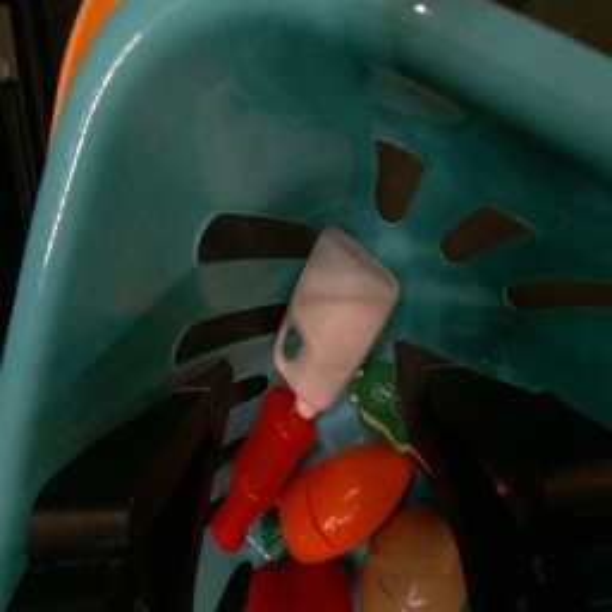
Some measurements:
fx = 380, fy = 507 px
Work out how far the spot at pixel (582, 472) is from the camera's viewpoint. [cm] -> 7.2 cm
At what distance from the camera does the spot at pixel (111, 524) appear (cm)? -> 6.9 cm
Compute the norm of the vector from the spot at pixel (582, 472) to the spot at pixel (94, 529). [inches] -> 3.7 in
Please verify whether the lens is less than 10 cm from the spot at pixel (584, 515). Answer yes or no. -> yes
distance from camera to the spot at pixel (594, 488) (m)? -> 0.072 m
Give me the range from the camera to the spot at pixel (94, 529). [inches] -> 2.7 in
